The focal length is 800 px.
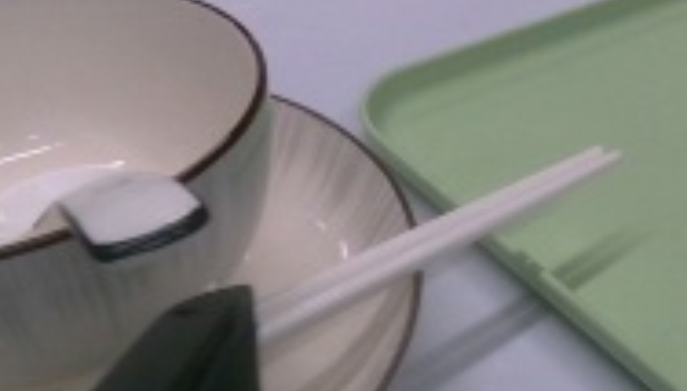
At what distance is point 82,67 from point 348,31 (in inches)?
5.89

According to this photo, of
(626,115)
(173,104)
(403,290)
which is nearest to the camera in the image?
(403,290)

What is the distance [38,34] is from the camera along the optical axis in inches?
8.73

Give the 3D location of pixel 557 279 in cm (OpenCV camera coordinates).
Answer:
(5.9, 2.3, 21.2)

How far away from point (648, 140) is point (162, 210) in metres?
0.212

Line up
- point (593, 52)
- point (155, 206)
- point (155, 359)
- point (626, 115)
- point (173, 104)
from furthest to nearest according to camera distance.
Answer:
1. point (593, 52)
2. point (626, 115)
3. point (173, 104)
4. point (155, 206)
5. point (155, 359)

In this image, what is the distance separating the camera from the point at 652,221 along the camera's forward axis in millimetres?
244

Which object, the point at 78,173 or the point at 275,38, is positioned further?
the point at 275,38

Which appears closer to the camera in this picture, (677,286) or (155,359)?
(155,359)

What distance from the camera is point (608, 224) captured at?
0.244 m

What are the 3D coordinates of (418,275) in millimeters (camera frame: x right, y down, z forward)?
(18, 19, 187)

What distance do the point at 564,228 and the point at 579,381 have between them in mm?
59

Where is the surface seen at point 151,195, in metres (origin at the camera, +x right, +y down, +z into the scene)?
(-0.028, 0.000, 0.120)

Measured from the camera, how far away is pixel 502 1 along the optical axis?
0.372m

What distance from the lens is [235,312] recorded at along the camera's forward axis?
0.092 meters

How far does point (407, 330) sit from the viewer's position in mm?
172

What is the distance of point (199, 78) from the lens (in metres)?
0.210

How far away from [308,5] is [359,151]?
0.159m

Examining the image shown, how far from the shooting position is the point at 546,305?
0.221 m

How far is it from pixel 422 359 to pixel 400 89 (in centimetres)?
12.4

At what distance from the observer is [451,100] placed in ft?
0.984

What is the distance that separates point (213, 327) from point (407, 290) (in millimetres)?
104

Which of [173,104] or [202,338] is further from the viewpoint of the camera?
[173,104]
